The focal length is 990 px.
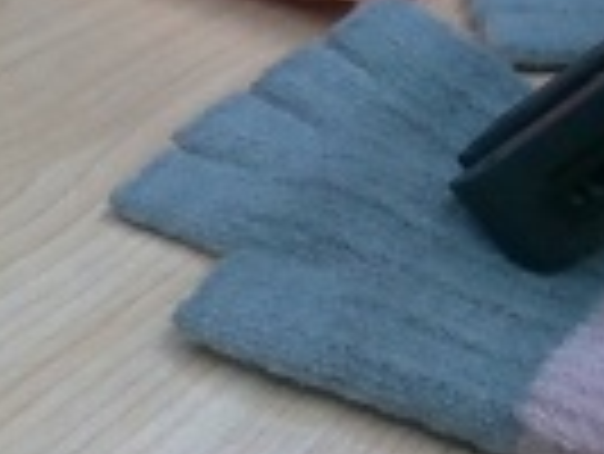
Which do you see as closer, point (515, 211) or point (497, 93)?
point (515, 211)

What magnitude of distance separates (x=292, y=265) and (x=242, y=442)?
41 mm

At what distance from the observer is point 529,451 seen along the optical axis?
0.16 meters

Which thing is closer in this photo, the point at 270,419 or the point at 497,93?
the point at 270,419

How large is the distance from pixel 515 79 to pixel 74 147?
109 millimetres

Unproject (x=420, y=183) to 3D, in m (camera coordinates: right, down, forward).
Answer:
(0.024, -0.009, 0.212)

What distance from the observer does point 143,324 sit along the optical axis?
7.49 inches

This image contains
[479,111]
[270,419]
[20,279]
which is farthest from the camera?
[479,111]

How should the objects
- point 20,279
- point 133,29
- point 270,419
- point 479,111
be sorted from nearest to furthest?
point 270,419 < point 20,279 < point 479,111 < point 133,29

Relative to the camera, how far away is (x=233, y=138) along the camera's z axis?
22.7cm

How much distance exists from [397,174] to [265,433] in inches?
2.76

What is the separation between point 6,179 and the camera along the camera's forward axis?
0.758 feet

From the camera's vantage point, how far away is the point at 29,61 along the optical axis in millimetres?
282

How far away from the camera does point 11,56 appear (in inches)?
11.17

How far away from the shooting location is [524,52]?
276 mm

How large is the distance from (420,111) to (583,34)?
74mm

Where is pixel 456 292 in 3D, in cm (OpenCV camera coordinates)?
(2.7, 1.2, 18.4)

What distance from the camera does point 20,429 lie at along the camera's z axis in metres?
0.17

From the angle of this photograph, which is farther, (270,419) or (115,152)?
(115,152)

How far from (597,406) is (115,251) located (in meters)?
0.10

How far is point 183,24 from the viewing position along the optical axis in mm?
302

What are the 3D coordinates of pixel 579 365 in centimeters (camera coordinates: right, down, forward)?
(4.4, 2.3, 16.5)

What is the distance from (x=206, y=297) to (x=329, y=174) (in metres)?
0.04
